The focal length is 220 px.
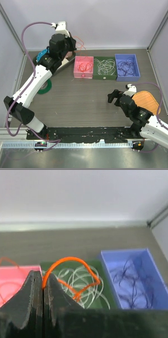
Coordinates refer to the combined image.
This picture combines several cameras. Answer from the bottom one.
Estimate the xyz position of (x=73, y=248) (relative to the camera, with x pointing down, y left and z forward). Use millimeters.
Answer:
(-16, 34, 675)

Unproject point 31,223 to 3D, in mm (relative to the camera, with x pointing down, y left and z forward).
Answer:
(-95, 162, 664)

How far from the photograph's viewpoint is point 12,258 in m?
0.568

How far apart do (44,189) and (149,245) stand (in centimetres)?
44.7

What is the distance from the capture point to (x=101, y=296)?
0.615 meters

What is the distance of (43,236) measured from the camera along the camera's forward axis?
649mm

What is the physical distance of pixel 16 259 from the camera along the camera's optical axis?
1.884ft

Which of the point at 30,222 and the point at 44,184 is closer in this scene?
the point at 44,184

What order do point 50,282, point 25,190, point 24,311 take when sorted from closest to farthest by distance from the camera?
point 24,311
point 50,282
point 25,190

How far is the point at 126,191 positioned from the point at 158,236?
288 mm

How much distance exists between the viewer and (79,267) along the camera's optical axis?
2.046 feet

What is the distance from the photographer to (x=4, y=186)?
20.14 inches

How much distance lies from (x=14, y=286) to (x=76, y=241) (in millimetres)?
253

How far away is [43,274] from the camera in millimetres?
569

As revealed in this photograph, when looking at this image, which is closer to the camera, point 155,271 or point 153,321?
point 153,321

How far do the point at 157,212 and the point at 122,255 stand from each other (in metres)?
0.309

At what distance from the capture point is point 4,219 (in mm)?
620
